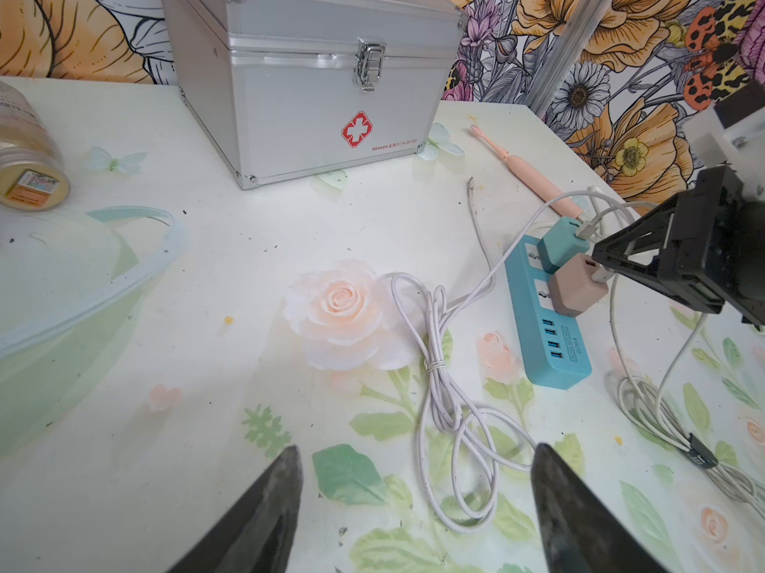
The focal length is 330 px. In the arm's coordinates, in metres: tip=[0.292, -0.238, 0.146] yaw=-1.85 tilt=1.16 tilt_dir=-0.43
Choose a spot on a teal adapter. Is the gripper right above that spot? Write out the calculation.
Teal adapter: pixel (562, 247)
Where the gripper would land: (348, 512)
Error right in the image ~ 0.181 m
Error up in the image ~ 0.211 m
Image right, in the arm's axes = (cos(yaw), sin(yaw)) = (cos(-1.85), sin(-1.85)) = (-0.276, -0.961)
Image up, in the arm's axes = (-sin(yaw), cos(yaw)) = (0.961, -0.276)
Move = error right * image right + error up * image up = 0.181 * (-0.276, -0.961) + 0.211 * (0.961, -0.276) = (0.153, -0.232) m
Target = tip + move = (0.292, -0.238) + (0.153, -0.232) = (0.445, -0.470) m
Distance to move = sqrt(0.153**2 + (-0.232)**2) = 0.278 m
Lined up (within 0.02 m)? 0.278 >= 0.02, so no
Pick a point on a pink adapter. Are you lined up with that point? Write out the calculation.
Pink adapter: pixel (577, 291)
Where the gripper would land: (348, 512)
Error right in the image ~ 0.185 m
Error up in the image ~ 0.161 m
Image right, in the arm's axes = (cos(yaw), sin(yaw)) = (cos(-1.85), sin(-1.85)) = (-0.276, -0.961)
Image up, in the arm's axes = (-sin(yaw), cos(yaw)) = (0.961, -0.276)
Move = error right * image right + error up * image up = 0.185 * (-0.276, -0.961) + 0.161 * (0.961, -0.276) = (0.104, -0.222) m
Target = tip + move = (0.292, -0.238) + (0.104, -0.222) = (0.396, -0.460) m
Distance to move = sqrt(0.104**2 + (-0.222)**2) = 0.245 m
Lined up (within 0.02 m)? 0.245 >= 0.02, so no
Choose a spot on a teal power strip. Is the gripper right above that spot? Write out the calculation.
Teal power strip: pixel (544, 327)
Where the gripper would land: (348, 512)
Error right in the image ~ 0.163 m
Error up in the image ~ 0.139 m
Image right, in the arm's axes = (cos(yaw), sin(yaw)) = (cos(-1.85), sin(-1.85)) = (-0.276, -0.961)
Image up, in the arm's axes = (-sin(yaw), cos(yaw)) = (0.961, -0.276)
Move = error right * image right + error up * image up = 0.163 * (-0.276, -0.961) + 0.139 * (0.961, -0.276) = (0.089, -0.195) m
Target = tip + move = (0.292, -0.238) + (0.089, -0.195) = (0.381, -0.433) m
Distance to move = sqrt(0.089**2 + (-0.195)**2) = 0.214 m
Lined up (within 0.02 m)? 0.214 >= 0.02, so no
